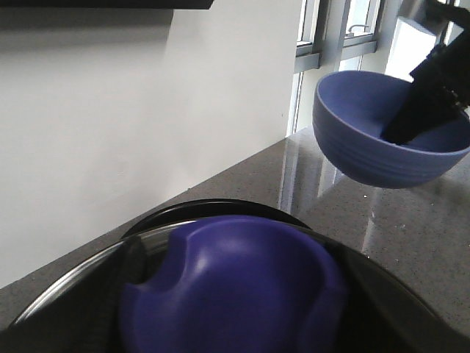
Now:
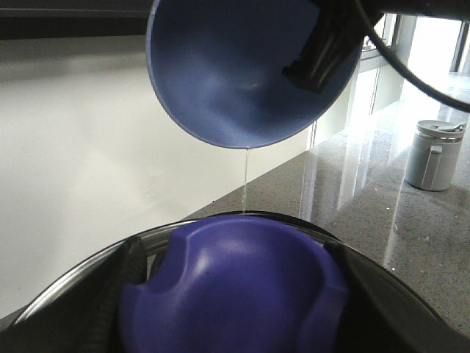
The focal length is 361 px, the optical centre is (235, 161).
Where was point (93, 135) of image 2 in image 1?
[53, 118]
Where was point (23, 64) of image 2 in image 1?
out of view
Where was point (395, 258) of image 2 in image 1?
[371, 246]
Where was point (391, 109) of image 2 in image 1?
hidden
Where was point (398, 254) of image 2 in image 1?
[374, 242]
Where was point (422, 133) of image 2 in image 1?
hidden
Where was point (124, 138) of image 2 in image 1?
[88, 122]
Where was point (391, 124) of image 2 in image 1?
hidden
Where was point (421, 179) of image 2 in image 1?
hidden
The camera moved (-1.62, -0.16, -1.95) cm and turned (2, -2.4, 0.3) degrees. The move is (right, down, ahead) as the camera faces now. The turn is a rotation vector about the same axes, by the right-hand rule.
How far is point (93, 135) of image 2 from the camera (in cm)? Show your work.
Match in image 1: (53, 118)
Lens distortion: small
Corrected for the turn = (53, 118) rotated by (-2, 2.4, -0.3) degrees = (72, 132)
Parallax in x = 72 - 93 = -21 px
Pixels from centre = 72 - 235 = -163 px
Depth = (focal length * move right - pixels from centre * move ahead) / parallax = (361 * (-1.62) - (-163) * (-1.95)) / (-21) = (-584.82 - 317.85) / (-21) = -902.67 / (-21) = 43.0 cm
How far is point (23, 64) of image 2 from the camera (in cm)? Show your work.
Match in image 1: out of view, so can't triangulate
Depth by eye: about 35.2 cm
